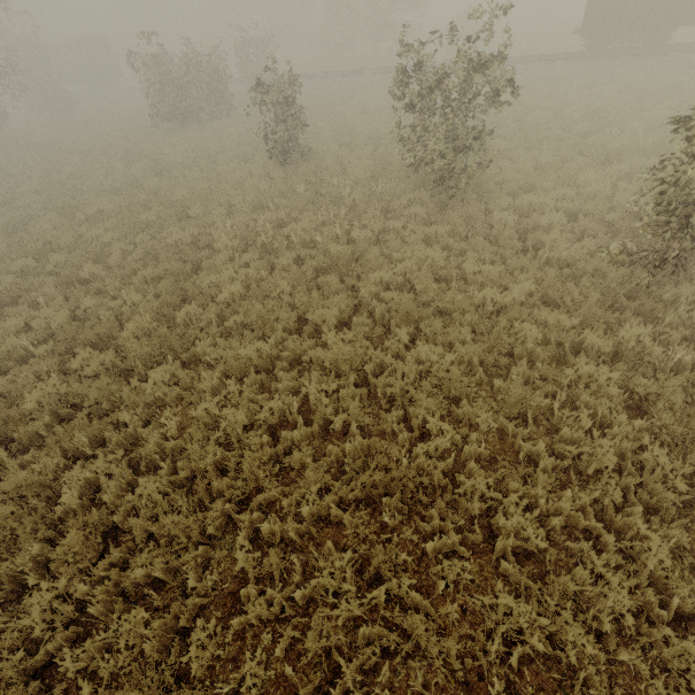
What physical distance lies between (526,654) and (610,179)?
11.4 meters

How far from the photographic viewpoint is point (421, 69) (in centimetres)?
917

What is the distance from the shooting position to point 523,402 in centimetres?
531

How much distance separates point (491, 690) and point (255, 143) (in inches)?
806

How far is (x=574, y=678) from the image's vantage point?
333cm

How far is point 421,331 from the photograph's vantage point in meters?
7.00

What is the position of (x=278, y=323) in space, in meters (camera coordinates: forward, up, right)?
(7.13, 0.47, -1.34)

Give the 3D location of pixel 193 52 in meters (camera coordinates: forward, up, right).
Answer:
(21.56, 17.27, -9.01)

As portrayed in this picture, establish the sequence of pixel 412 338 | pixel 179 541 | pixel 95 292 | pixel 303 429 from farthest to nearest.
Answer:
1. pixel 95 292
2. pixel 412 338
3. pixel 303 429
4. pixel 179 541

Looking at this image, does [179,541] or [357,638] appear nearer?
[357,638]

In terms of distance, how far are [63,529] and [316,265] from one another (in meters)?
6.62

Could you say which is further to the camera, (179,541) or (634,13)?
(634,13)

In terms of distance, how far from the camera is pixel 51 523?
4931 mm

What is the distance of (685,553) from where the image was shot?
3911 millimetres

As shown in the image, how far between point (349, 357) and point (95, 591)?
14.1 feet

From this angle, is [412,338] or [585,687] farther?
[412,338]

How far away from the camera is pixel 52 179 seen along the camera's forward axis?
17.3 metres

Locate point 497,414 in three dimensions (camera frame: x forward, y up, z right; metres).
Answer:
(5.29, -0.96, 2.15)

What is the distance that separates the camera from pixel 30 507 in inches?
198

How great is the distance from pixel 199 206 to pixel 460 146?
8096mm

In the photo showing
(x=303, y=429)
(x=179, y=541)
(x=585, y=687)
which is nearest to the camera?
(x=585, y=687)

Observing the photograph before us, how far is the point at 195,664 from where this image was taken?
3.44m

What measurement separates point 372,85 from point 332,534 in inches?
1126
